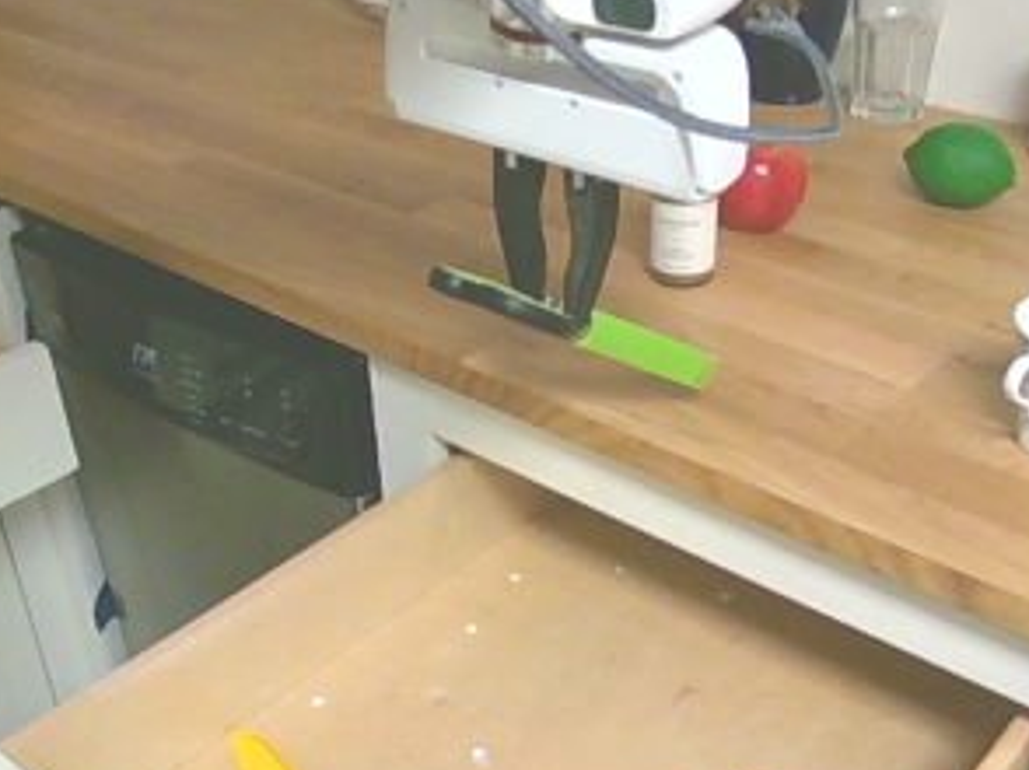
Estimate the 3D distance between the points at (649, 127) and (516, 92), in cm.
7.7
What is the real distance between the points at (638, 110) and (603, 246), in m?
0.098
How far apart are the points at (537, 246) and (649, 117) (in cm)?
12.0
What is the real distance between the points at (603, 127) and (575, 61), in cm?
3.3
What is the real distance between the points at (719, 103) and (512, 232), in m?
0.153
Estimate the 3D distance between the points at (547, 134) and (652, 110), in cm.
6.4
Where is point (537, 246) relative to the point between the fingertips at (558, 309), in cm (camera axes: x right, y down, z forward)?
-1.1, -3.2, -1.8
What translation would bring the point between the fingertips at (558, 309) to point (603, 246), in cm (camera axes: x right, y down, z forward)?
2.4, -3.0, -3.2
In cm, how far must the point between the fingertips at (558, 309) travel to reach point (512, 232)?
5.1
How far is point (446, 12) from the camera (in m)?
0.668
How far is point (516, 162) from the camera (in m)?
0.697
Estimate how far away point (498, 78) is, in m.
0.669
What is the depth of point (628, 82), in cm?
62.8
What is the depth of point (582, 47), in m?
0.630
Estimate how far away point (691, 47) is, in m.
0.598
